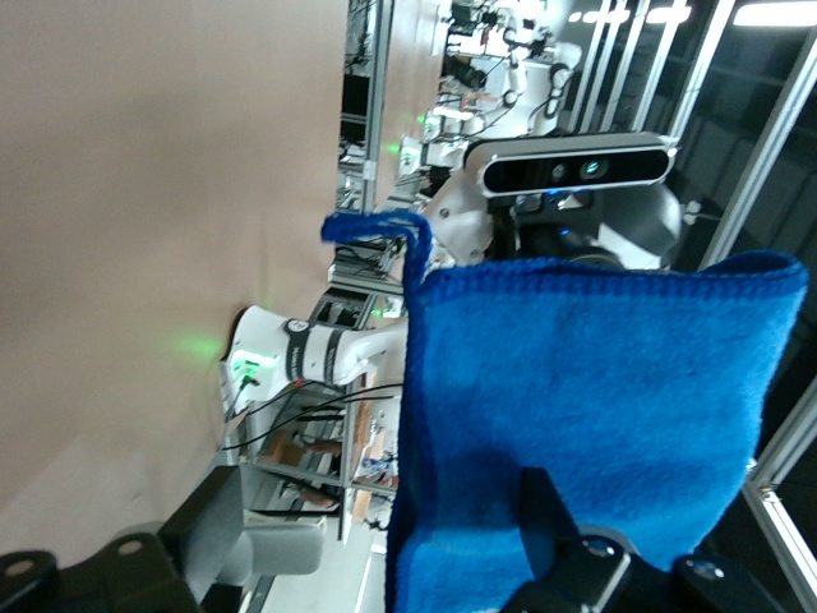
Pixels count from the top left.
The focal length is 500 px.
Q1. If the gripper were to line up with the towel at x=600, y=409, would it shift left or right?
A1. right

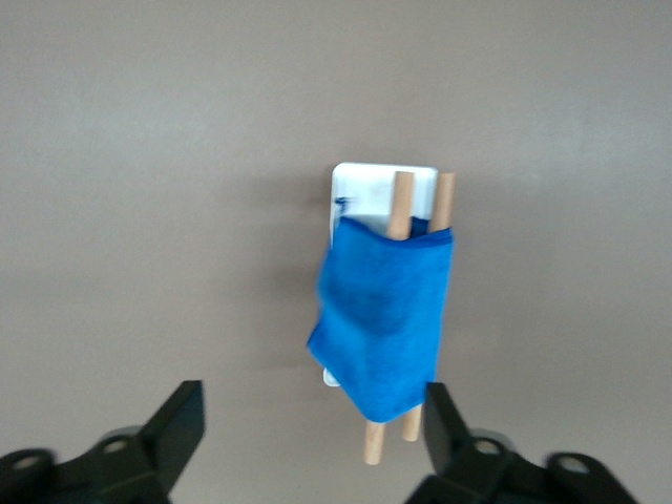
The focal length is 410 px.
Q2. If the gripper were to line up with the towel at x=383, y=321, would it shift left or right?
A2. right

